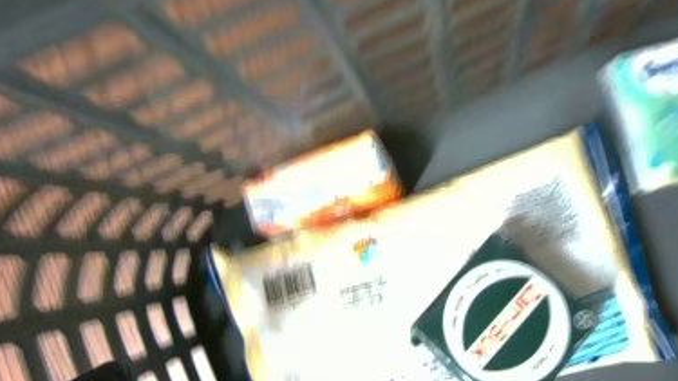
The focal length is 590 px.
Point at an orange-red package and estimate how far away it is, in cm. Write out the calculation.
Location: (329, 186)
Opposite edges: (250, 215), (392, 162)
Apparent size = sqrt((392 - 250)**2 + (215 - 162)**2) = 152 px
Physical size ~ 7.4 cm
Distance from the camera = focal length * physical size / apparent size = 590 * 7.4 / 152 = 28.7 cm
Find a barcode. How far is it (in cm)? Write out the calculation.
Location: (290, 286)
Opposite edges: (264, 293), (314, 278)
Apparent size = sqrt((314 - 264)**2 + (293 - 278)**2) = 52 px
Physical size ~ 2.6 cm
Distance from the camera = focal length * physical size / apparent size = 590 * 2.6 / 52 = 29.5 cm
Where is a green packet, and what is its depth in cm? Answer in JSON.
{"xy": [659, 78], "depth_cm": 30.9}
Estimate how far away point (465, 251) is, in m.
0.29
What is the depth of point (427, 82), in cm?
25.7
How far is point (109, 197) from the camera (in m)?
0.23
